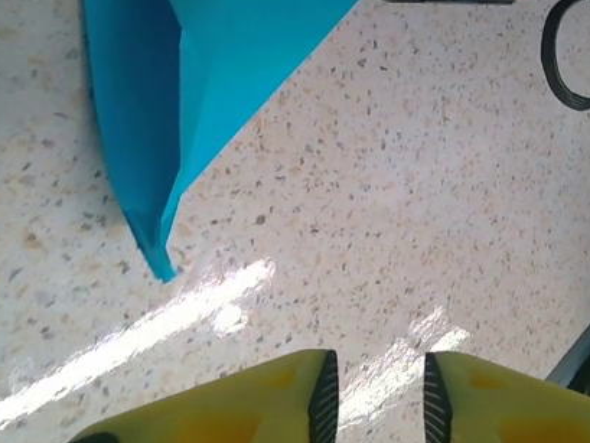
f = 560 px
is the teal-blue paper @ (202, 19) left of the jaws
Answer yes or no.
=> Yes
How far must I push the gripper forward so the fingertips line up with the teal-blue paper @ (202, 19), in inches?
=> I'd say 3.8 inches.
